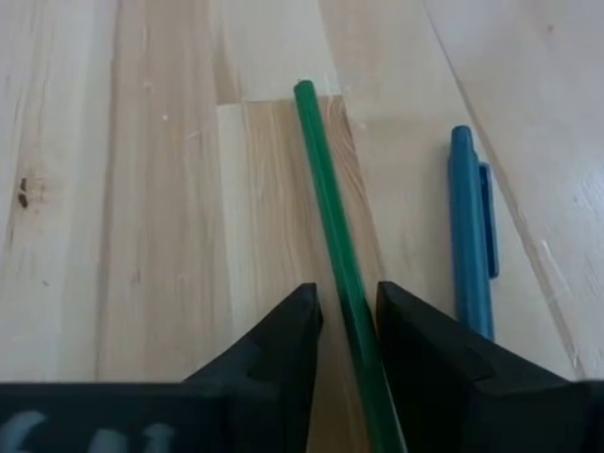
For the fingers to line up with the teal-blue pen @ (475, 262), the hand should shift 3 centimetres right.
